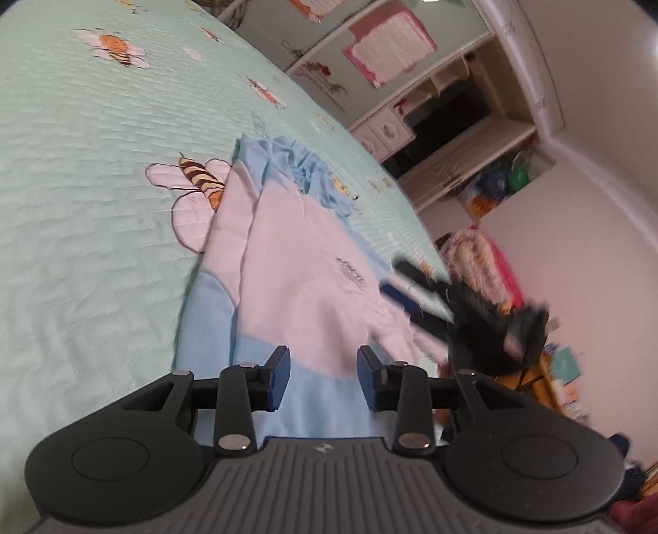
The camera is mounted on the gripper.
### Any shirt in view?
Yes

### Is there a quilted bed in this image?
Yes

